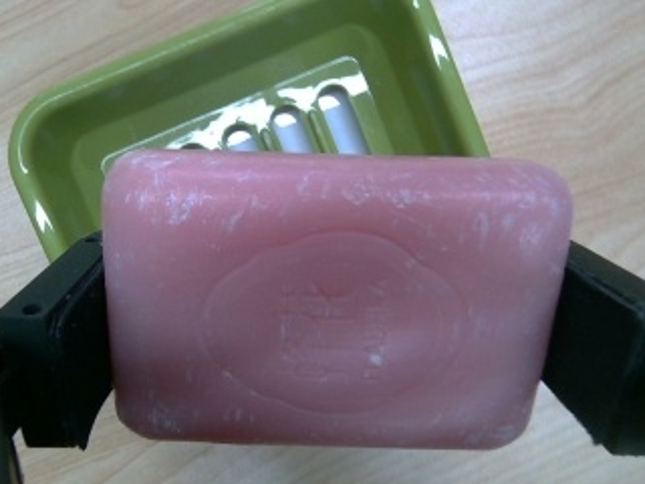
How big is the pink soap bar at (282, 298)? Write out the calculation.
Actual size ≈ 7.7 cm
Edge pixels: (106, 293), (554, 306)
Size in the image = √((554 - 106)² + (306 - 293)²) = 448 px
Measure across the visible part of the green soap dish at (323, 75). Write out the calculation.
Actual size ≈ 12.7 cm
Edge pixels: (10, 166), (451, 60)
Size in the image = √((451 - 10)² + (166 - 60)²) = 454 px
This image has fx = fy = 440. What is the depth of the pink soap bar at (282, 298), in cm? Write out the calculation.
Distance = focal length × actual size / size in the image = 440 × 7.7 / 448 = 7.6 cm
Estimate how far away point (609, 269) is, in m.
0.075
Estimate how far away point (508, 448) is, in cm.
16.7
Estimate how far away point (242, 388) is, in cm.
7.7
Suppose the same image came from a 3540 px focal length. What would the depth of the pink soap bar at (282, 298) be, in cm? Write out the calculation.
Distance = focal length × actual size / size in the image = 3540 × 7.7 / 448 = 60.8 cm
